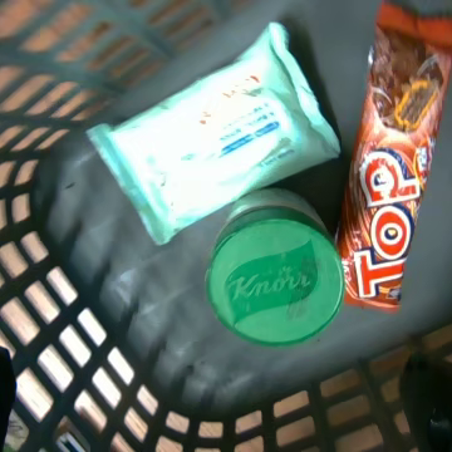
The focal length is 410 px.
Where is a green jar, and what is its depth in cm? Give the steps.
Pixel: (274, 275)
Opposite edges: (210, 267), (342, 267)
Span in pixels = 342 - 210 = 132 px
Physical span ≈ 6.0 cm
Distance from the camera = focal length * physical span / span in pixels = 410 * 6.0 / 132 = 18.6 cm
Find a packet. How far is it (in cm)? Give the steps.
Pixel: (239, 132)
Opposite edges: (125, 194), (307, 88)
Span in pixels = sqrt((307 - 125)^2 + (194 - 88)^2) = 211 px
Physical span ≈ 12.7 cm
Distance from the camera = focal length * physical span / span in pixels = 410 * 12.7 / 211 = 24.7 cm
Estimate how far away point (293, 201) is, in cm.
22.3
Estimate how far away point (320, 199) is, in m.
0.263
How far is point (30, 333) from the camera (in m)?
0.233
